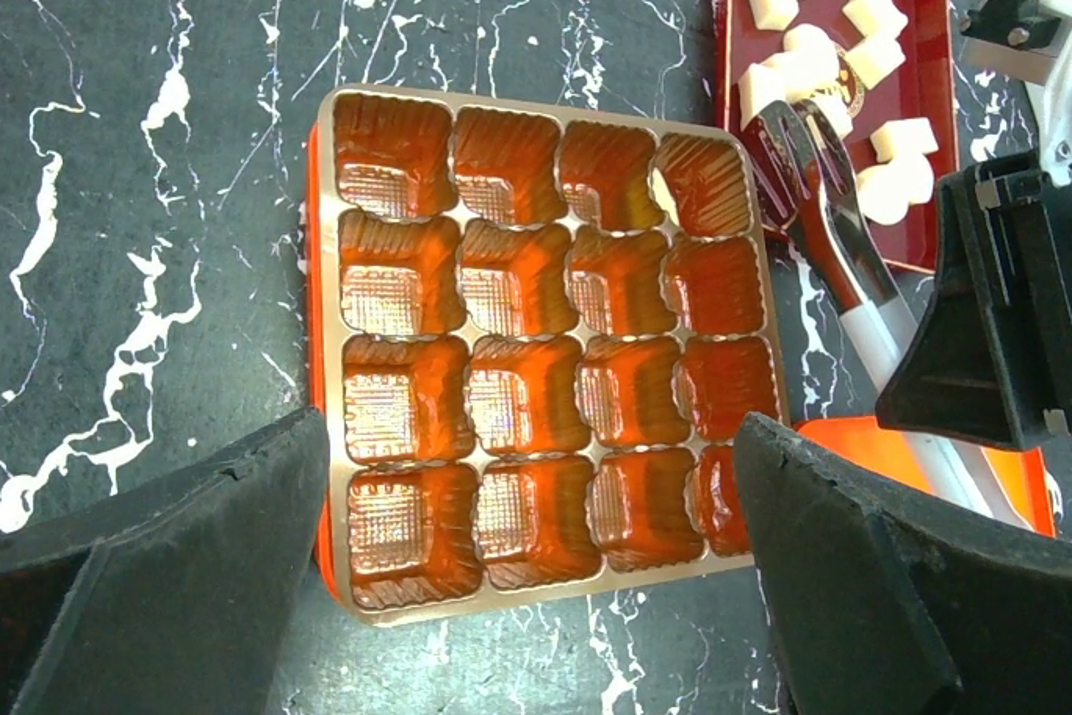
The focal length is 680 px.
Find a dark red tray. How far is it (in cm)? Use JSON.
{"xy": [914, 94], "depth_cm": 42.9}
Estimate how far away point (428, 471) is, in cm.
25.2
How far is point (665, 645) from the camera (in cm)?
30.4
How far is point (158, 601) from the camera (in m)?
0.083
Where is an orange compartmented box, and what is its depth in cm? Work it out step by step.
Pixel: (545, 344)
Edge pixels: (537, 104), (556, 597)
Size in pixels = √((556 - 537)² + (597 - 104)²) = 493 px
Physical size ≈ 17.8 cm
Depth = focal length × physical size / size in pixels = 680 × 17.8 / 493 = 24.6 cm
